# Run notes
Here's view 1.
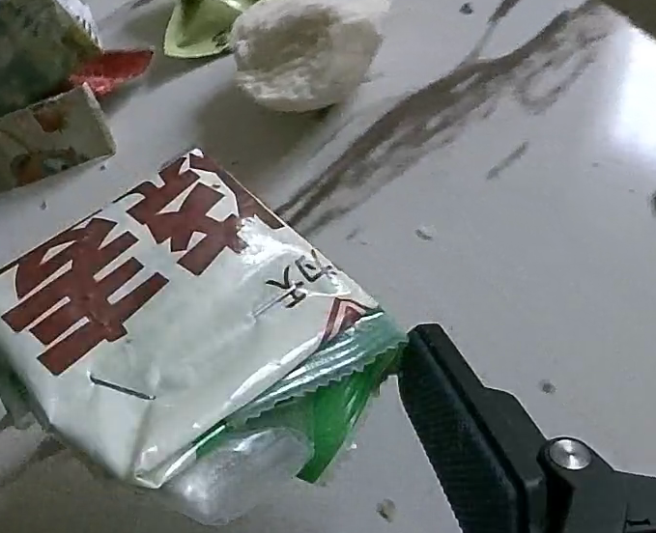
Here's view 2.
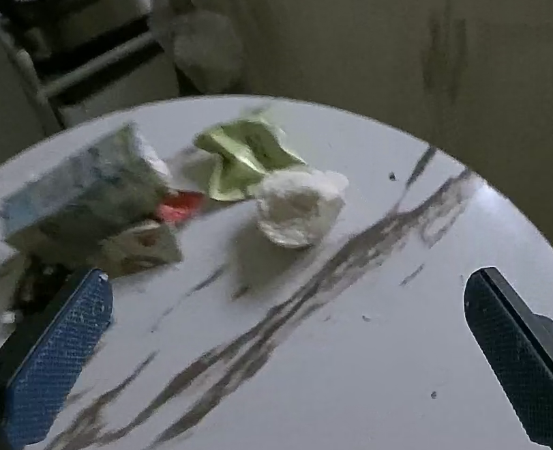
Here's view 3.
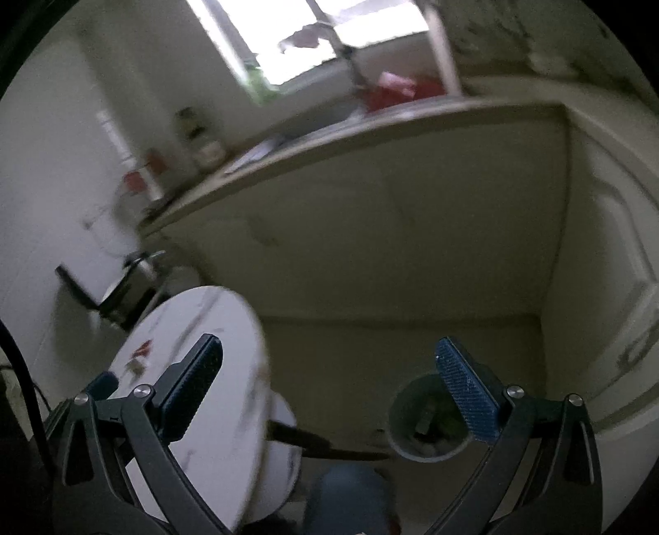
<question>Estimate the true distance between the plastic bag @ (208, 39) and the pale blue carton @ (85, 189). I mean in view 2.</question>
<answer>Somewhere around 24.2 in.</answer>
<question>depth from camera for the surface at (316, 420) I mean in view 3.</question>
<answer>I'd say 30.2 in.</answer>
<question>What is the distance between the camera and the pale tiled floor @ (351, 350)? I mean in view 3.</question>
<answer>Estimated at 36.3 in.</answer>
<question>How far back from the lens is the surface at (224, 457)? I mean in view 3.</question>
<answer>Estimated at 7.7 in.</answer>
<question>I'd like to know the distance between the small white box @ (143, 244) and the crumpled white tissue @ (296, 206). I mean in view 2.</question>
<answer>My estimate is 4.0 in.</answer>
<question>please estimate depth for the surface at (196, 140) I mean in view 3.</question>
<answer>I'd estimate 45.4 in.</answer>
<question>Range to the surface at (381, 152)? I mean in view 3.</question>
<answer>It's 19.5 in away.</answer>
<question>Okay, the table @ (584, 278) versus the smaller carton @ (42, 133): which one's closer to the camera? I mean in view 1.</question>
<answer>The table is nearer the lens.</answer>
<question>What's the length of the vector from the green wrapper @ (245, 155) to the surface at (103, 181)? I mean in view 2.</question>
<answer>Looks like 4.4 in.</answer>
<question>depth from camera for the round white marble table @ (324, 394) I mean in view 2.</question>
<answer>8.3 in or so.</answer>
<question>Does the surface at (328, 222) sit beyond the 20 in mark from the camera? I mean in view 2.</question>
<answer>nope</answer>
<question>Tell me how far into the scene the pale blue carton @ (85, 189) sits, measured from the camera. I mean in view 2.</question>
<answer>Estimated at 9.6 in.</answer>
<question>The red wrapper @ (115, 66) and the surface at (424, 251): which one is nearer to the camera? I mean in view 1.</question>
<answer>The surface at (424, 251), by the look of it.</answer>
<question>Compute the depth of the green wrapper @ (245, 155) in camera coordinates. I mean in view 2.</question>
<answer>It's 12.4 in away.</answer>
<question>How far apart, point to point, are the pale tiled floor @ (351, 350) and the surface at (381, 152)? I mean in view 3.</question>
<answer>Around 27.9 in, point to point.</answer>
